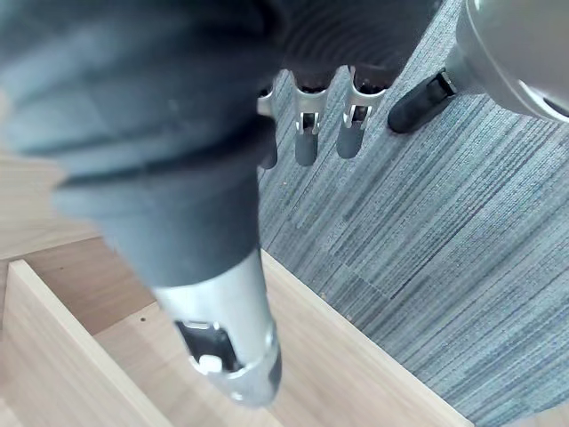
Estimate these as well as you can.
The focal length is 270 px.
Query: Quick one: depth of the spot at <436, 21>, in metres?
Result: 0.477 metres
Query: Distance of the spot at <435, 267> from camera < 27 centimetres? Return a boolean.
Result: false
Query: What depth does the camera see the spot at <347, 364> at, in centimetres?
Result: 62.2 centimetres
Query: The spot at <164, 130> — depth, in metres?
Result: 0.035 metres
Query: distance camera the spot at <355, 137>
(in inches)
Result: 6.4 inches
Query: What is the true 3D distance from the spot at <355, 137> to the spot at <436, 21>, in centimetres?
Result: 50.4 centimetres
